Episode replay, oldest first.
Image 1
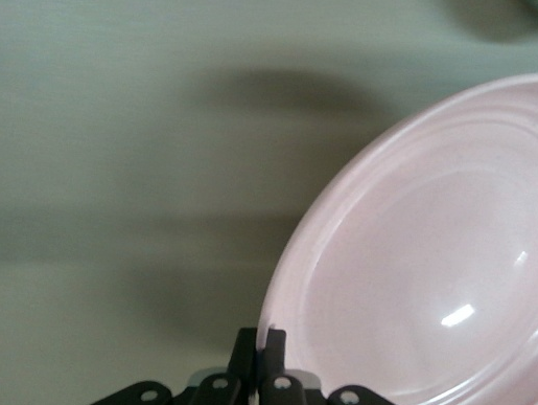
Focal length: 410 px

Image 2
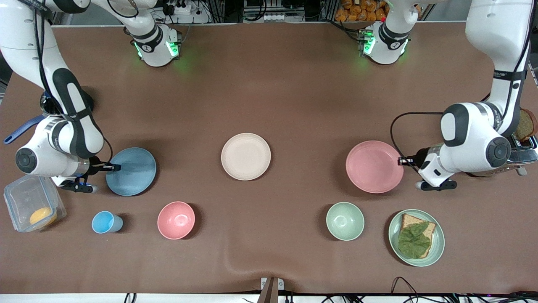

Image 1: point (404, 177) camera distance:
16 centimetres
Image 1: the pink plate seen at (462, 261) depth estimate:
19 centimetres
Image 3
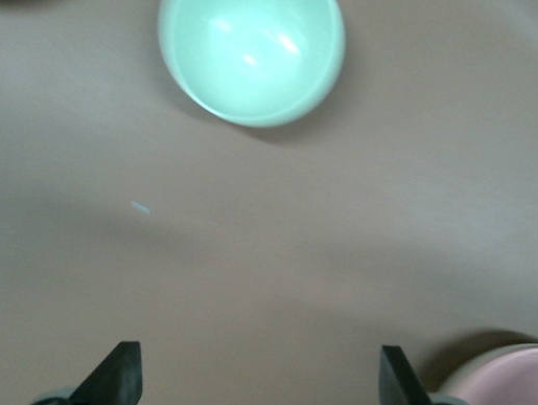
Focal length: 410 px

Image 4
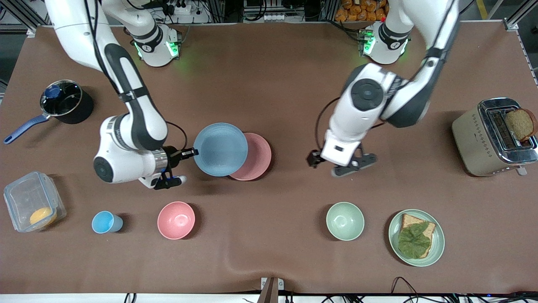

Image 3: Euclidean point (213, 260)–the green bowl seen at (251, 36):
20 centimetres
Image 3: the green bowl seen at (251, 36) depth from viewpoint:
35 centimetres
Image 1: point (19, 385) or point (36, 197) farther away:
point (19, 385)
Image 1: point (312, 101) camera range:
24 centimetres
